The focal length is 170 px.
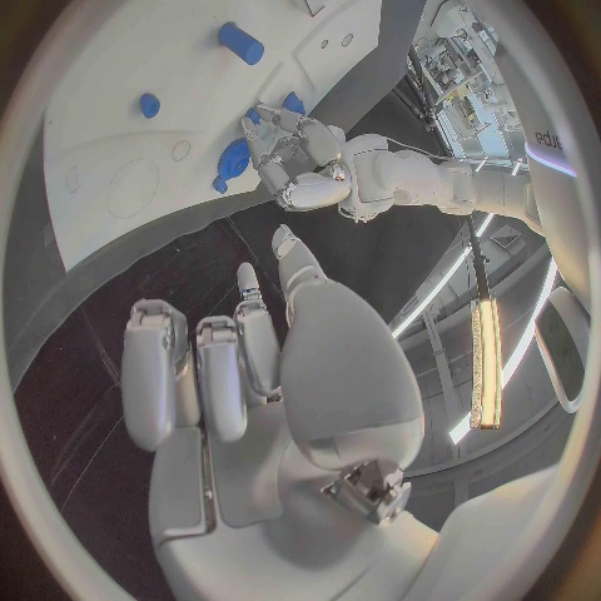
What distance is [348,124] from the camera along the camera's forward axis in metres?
0.483

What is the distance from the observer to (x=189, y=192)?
0.696 feet

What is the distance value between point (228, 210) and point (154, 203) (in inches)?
9.50

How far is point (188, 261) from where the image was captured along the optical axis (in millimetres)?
729

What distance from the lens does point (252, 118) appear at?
0.575 ft

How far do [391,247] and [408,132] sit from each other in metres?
0.527

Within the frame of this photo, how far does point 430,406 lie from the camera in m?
1.638

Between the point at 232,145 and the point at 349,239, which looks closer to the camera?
the point at 232,145

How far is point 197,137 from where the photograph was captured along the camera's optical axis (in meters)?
0.146

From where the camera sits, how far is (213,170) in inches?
8.71

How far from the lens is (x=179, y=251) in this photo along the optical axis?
2.280 feet

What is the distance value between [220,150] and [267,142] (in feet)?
0.357

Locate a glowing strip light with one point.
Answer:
(486, 363)

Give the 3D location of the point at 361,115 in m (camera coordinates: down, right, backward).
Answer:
(-0.584, 0.263, -0.490)

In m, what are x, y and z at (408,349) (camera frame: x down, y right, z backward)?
(0.655, 1.864, -2.369)

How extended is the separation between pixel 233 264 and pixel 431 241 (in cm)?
125.0

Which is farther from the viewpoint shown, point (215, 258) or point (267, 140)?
point (215, 258)

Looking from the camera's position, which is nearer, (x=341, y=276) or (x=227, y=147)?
(x=227, y=147)
